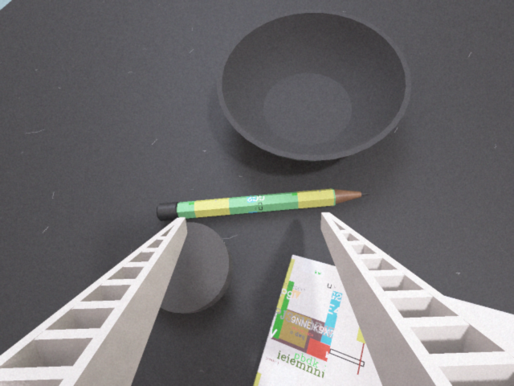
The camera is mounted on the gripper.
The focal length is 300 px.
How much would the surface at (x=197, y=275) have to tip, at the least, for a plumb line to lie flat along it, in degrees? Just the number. 90
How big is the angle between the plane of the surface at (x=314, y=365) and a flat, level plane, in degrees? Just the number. 16
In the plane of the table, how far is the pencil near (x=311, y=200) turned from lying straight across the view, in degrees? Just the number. 4
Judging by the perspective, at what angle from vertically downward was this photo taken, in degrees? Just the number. 22
